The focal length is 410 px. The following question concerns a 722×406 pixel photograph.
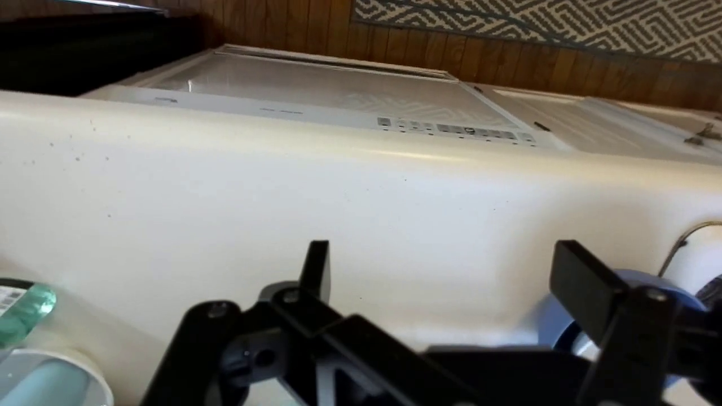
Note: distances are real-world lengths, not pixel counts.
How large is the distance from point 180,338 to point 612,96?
159.3 cm

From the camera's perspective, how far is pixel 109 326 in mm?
455

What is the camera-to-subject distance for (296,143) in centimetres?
37.6

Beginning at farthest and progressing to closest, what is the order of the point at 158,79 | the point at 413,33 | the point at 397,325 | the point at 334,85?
the point at 413,33 → the point at 334,85 → the point at 158,79 → the point at 397,325

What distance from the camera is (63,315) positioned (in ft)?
1.460

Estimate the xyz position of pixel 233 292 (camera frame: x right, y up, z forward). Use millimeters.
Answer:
(-141, -94, 445)

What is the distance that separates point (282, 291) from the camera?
11.6 centimetres

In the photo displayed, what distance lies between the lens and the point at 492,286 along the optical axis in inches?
18.25

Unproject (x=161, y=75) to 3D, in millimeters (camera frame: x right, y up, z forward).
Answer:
(-325, 209, 665)

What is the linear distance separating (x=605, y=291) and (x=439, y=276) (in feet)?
1.083

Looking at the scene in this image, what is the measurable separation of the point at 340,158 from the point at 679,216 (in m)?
0.362

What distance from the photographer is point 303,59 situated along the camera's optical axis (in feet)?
3.345

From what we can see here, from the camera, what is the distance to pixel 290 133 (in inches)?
14.80

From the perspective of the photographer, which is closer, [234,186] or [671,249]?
[234,186]

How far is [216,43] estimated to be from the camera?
1194mm

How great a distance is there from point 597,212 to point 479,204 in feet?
0.413

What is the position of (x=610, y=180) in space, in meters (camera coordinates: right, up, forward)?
(0.243, 0.024, 0.409)

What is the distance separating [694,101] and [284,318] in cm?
175.7

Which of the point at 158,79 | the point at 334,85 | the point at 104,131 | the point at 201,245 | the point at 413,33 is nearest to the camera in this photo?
the point at 104,131

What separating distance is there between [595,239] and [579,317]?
1.153 feet

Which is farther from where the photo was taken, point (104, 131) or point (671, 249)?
point (671, 249)

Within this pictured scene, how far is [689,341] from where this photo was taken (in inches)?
4.40

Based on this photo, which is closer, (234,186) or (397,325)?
(234,186)
